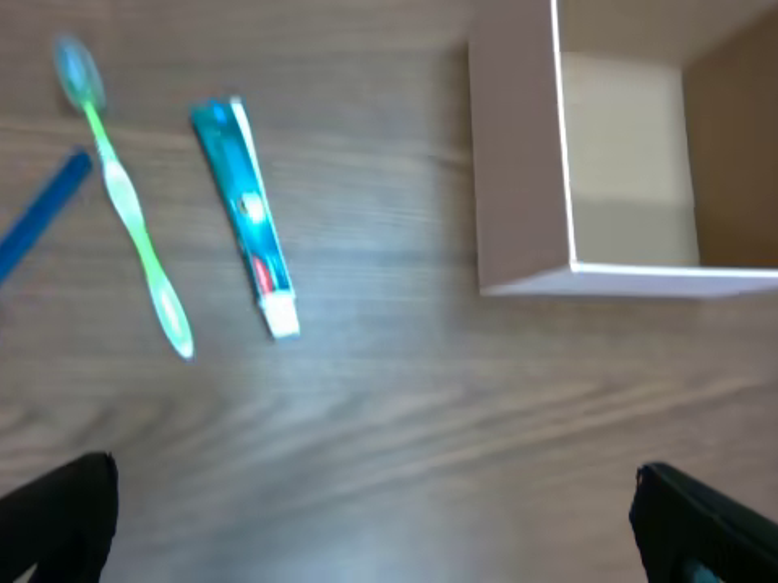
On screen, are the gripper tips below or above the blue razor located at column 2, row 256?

In the image, the gripper tips are below the blue razor located at column 2, row 256.

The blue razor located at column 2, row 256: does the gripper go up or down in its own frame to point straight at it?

Shift down.

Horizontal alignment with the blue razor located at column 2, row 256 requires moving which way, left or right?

Left, judging by the image.

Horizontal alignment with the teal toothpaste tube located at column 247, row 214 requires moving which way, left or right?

Left, judging by the image.

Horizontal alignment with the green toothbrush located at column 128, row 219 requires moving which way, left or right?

Left, judging by the image.

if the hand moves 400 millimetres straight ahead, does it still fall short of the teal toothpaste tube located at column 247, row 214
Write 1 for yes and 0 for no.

0

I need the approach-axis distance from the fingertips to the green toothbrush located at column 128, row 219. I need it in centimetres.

Something like 20.7 centimetres.

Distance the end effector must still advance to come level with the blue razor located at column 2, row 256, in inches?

Roughly 7.3 inches ahead of the tips.

